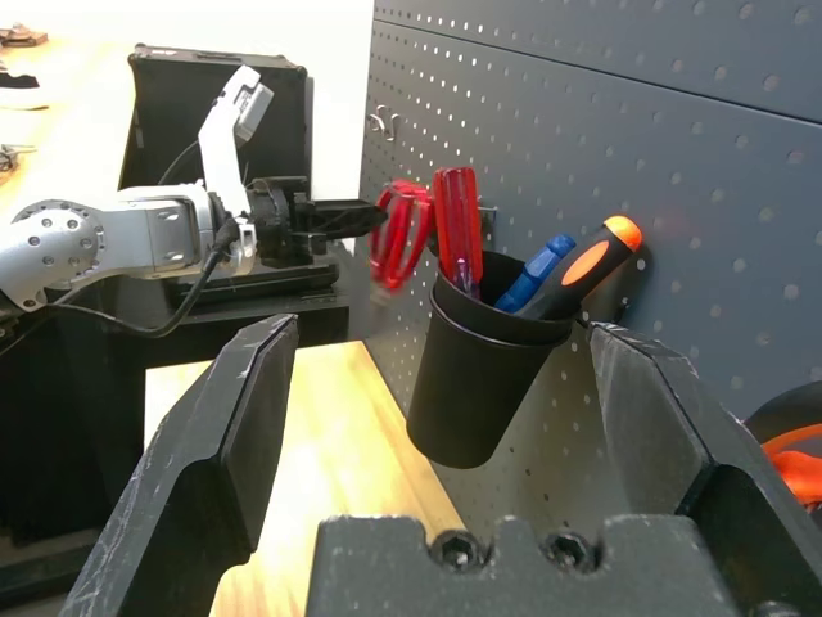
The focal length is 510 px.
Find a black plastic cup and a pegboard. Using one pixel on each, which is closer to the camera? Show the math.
Black plastic cup: pixel (483, 354), depth ~ 26.7 cm
Pegboard: pixel (569, 147), depth ~ 32.1 cm
Depths: 26.7 < 32.1
Closer: black plastic cup
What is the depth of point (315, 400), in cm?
64.9
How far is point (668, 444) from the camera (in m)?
0.09
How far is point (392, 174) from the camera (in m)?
0.60
